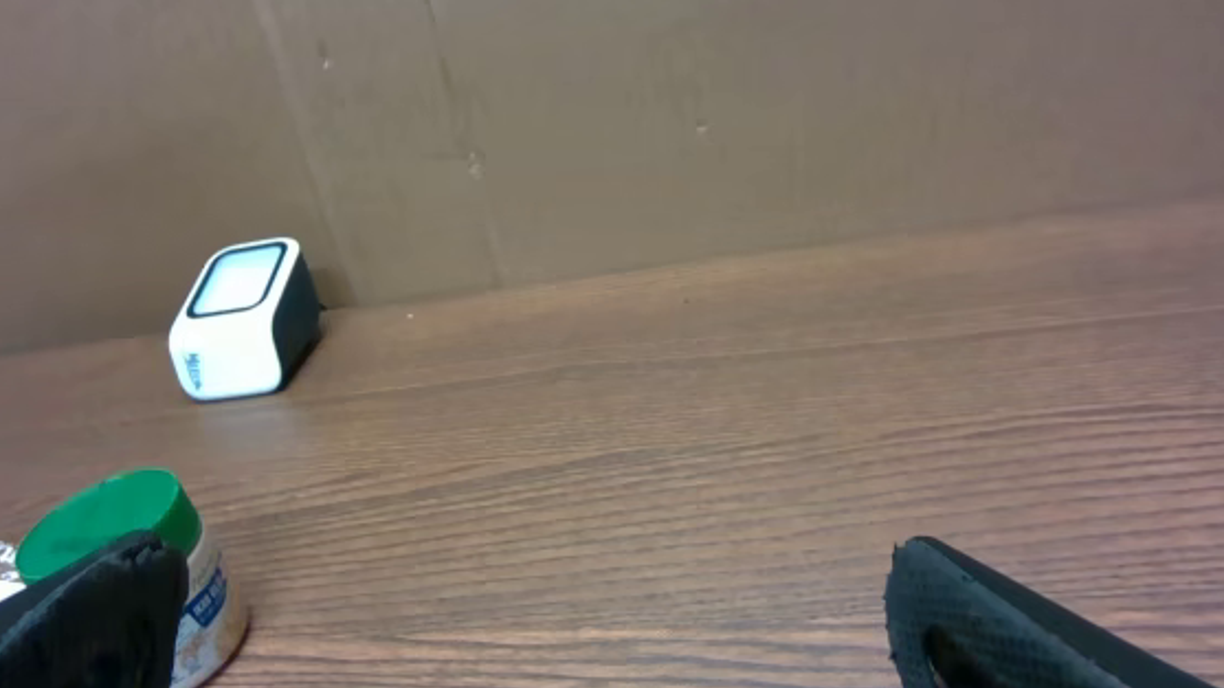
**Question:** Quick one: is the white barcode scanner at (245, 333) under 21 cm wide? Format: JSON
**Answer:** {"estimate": true}

